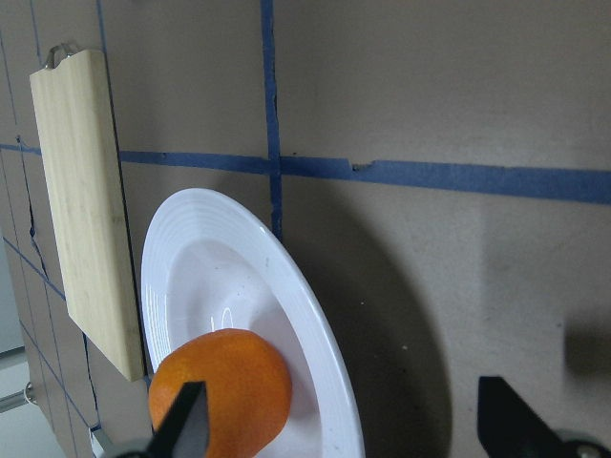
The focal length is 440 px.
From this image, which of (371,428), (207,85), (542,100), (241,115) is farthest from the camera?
(207,85)

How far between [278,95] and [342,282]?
0.101 m

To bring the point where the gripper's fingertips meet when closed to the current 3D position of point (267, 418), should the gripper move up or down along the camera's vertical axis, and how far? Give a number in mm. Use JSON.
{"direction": "down", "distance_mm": 41}

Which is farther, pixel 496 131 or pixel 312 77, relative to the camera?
pixel 312 77

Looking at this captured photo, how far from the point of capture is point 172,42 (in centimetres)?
29.8

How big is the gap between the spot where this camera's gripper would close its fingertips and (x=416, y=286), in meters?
0.053

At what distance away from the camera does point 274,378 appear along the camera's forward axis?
0.239 m

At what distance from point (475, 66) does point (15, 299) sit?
1.247 m

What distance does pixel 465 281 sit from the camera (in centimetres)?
16.7

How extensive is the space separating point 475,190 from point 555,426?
8.6 centimetres

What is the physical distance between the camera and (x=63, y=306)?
27.76 inches

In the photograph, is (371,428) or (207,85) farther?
(207,85)

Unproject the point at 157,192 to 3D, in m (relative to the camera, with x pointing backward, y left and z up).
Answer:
(-0.361, 0.122, 0.030)

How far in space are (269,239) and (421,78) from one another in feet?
0.293

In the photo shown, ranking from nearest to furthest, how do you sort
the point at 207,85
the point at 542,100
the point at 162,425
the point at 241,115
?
the point at 162,425
the point at 542,100
the point at 241,115
the point at 207,85

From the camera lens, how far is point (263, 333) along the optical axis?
268mm

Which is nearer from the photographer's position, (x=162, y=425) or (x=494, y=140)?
(x=162, y=425)

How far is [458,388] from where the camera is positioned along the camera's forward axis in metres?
0.177

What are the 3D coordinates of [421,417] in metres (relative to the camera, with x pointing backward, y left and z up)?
(-0.194, -0.050, -0.082)

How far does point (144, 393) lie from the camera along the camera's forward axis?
1.568 feet

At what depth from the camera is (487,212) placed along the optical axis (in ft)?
0.513

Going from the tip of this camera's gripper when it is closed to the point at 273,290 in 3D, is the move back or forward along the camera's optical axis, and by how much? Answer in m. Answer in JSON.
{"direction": "forward", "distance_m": 0.045}

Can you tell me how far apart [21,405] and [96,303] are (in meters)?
1.052

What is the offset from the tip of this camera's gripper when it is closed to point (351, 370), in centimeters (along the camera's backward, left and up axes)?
(-6.1, -1.0, -1.3)

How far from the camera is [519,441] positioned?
4.57 inches

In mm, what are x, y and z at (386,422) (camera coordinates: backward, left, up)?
(-210, -37, -91)

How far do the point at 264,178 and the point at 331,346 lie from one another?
11.0 cm
